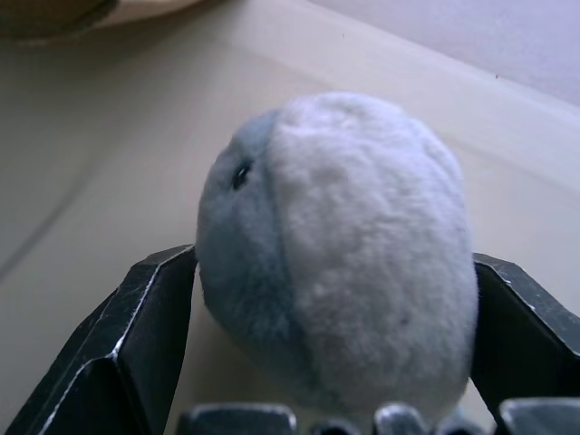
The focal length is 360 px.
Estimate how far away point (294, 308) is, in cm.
6.6
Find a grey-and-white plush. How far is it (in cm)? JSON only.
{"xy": [340, 245], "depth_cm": 6.4}
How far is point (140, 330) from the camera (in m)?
0.063
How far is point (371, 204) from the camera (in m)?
0.065
